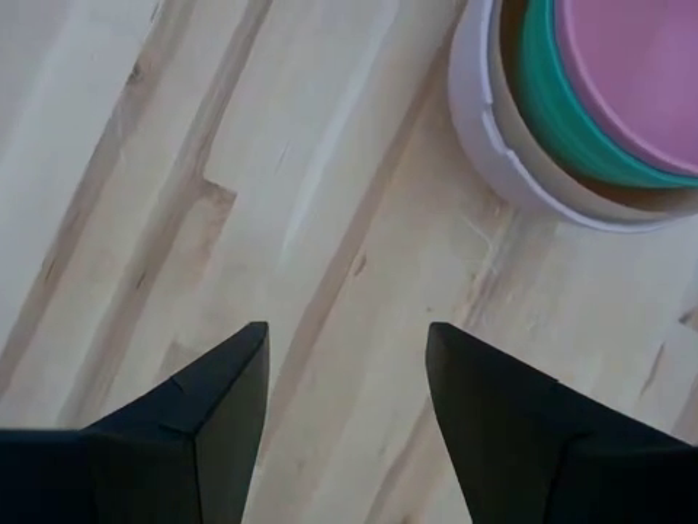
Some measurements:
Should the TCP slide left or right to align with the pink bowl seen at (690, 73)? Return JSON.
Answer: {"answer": "right"}
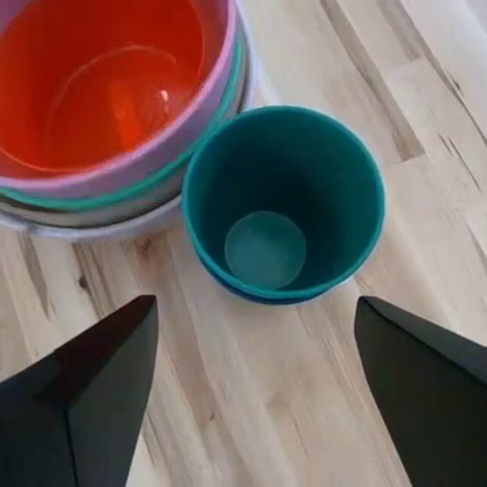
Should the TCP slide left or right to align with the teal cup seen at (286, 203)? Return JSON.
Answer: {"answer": "right"}
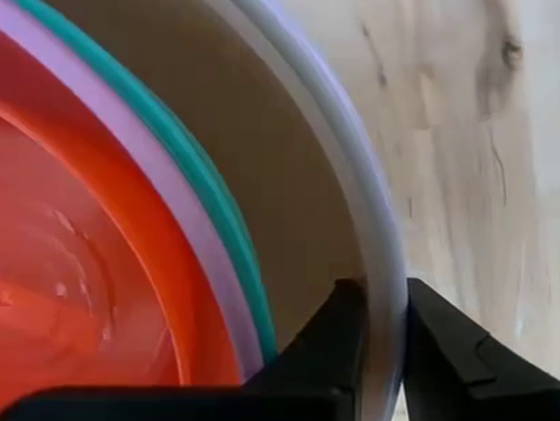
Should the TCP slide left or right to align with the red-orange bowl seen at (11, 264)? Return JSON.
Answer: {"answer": "left"}
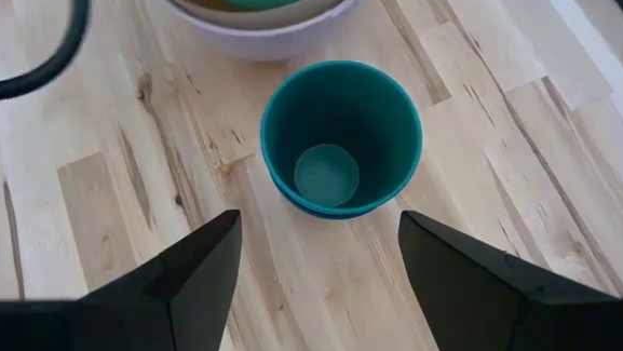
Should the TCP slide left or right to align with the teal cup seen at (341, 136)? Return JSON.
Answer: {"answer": "right"}
